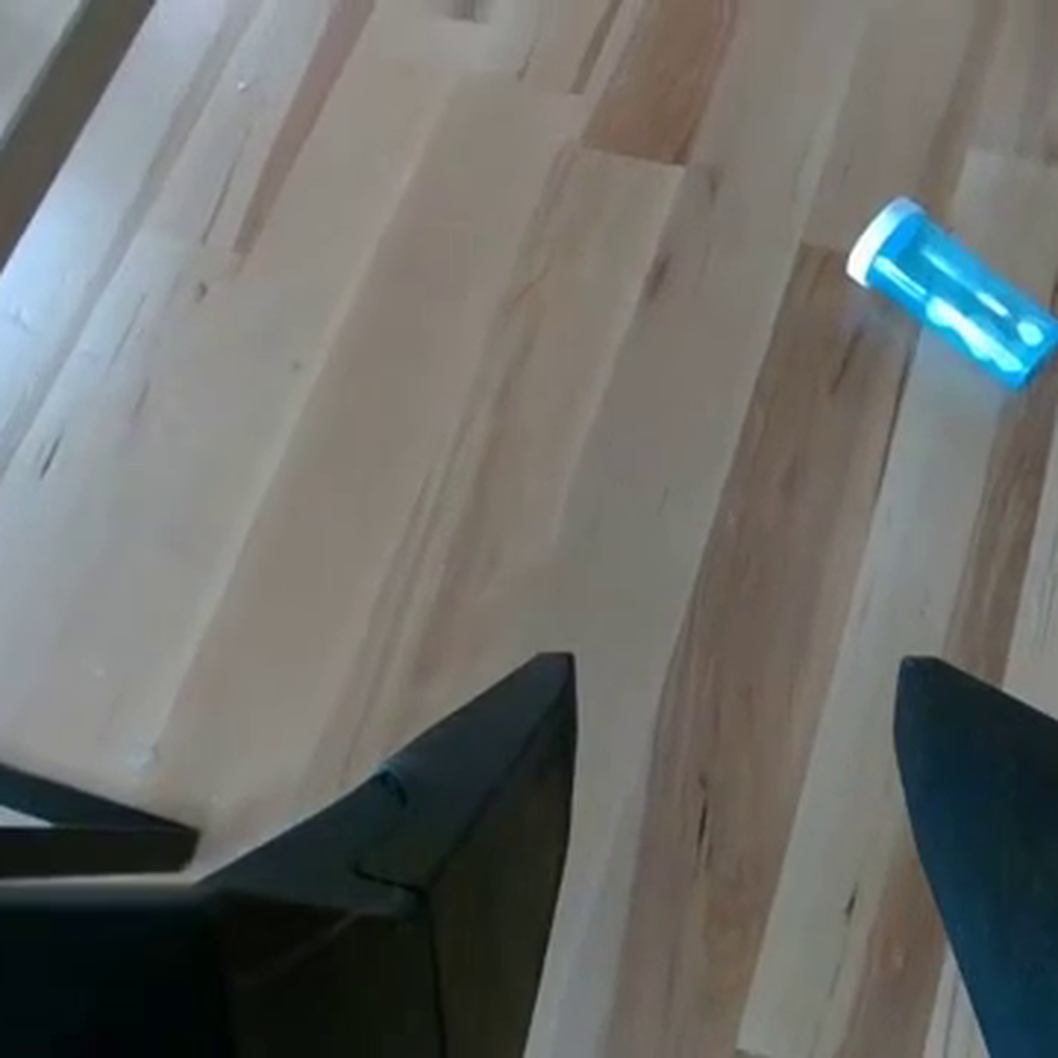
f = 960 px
width of the light blue bottle at (912, 263):
2.3 cm.
approx. length of the light blue bottle at (912, 263):
6.4 cm.
depth of the light blue bottle at (912, 263):
27.9 cm.
